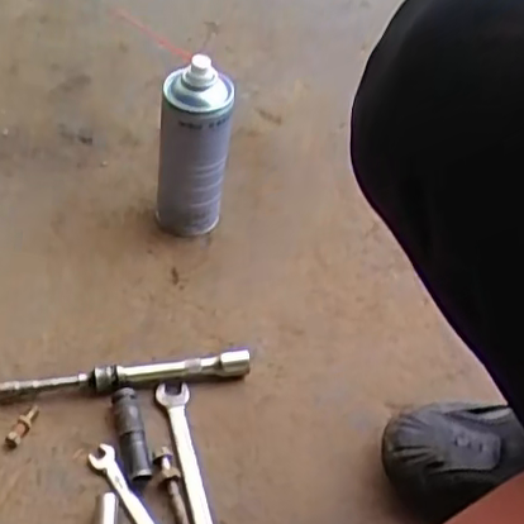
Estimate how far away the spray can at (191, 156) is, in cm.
71.8
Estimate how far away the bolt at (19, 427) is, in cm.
62.0
